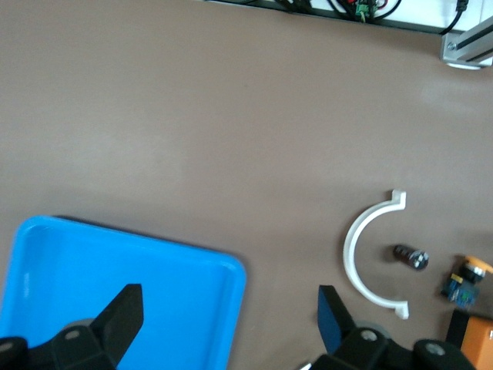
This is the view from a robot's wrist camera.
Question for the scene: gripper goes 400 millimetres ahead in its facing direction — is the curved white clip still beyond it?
No
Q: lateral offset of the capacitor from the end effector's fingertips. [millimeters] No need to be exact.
Right: 252 millimetres
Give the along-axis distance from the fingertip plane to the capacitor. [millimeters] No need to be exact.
264 millimetres
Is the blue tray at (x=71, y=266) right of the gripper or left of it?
Left
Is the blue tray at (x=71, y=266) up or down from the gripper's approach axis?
Down
